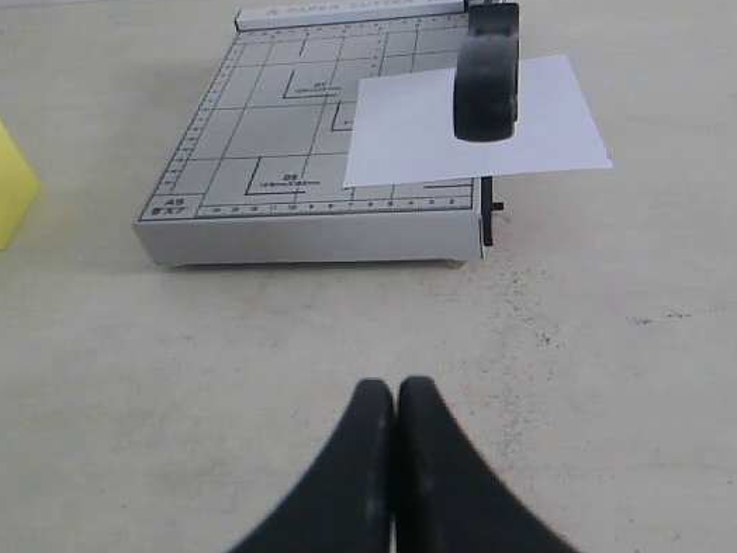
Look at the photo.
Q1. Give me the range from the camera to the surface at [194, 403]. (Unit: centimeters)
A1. 32.3 cm

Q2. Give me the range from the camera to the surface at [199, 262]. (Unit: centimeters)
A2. 37.4 cm

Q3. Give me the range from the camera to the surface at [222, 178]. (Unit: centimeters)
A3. 37.5 cm

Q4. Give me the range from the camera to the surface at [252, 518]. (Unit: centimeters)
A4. 28.0 cm

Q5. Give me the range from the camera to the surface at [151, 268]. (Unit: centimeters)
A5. 39.2 cm

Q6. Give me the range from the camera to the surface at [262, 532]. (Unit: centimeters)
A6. 7.4 cm

